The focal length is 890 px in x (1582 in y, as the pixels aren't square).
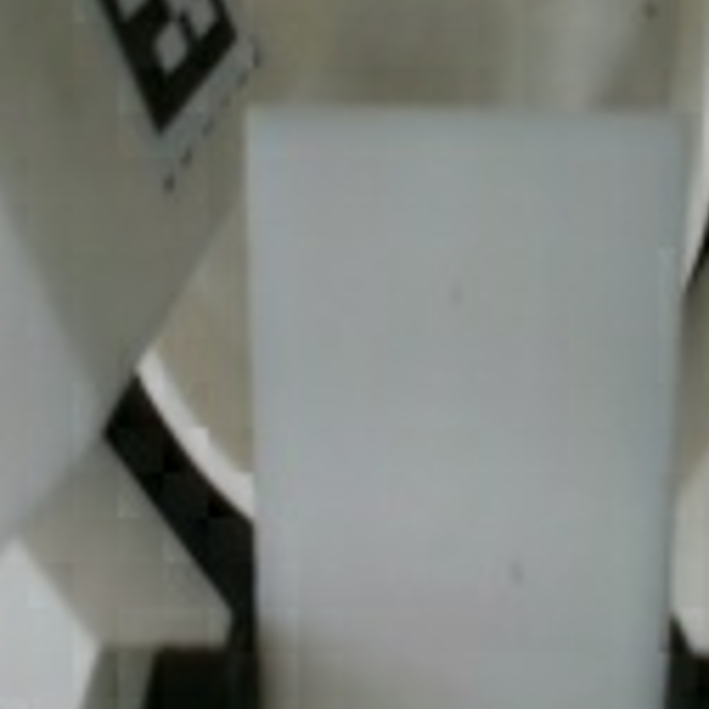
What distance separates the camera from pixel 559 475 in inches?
3.25

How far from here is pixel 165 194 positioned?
3.80 inches

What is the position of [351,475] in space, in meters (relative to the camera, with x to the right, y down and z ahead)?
(0.000, 0.006, 0.085)

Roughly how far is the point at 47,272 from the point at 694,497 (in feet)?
0.324

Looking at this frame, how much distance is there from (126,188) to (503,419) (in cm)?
4.0

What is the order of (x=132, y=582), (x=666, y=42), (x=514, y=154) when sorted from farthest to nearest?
(x=132, y=582), (x=666, y=42), (x=514, y=154)

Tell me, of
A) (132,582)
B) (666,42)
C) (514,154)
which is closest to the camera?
(514,154)

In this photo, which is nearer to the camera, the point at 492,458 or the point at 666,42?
the point at 492,458

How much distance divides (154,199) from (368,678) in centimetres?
3.6

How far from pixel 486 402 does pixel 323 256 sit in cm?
1.7

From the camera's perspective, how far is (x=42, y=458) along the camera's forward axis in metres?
0.081

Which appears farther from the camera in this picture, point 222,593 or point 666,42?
point 222,593

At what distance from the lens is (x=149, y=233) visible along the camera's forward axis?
0.303ft

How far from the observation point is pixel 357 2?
5.85 inches

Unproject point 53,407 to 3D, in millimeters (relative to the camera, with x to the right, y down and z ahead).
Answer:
(-27, 3, 81)

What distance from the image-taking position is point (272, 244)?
0.083 m

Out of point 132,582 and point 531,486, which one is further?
point 132,582

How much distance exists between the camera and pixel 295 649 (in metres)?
0.088

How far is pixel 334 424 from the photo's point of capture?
0.084 meters

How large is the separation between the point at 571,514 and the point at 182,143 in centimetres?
4.9

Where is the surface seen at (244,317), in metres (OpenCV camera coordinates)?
(-0.020, -0.004, 0.162)

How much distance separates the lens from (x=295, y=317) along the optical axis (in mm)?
83
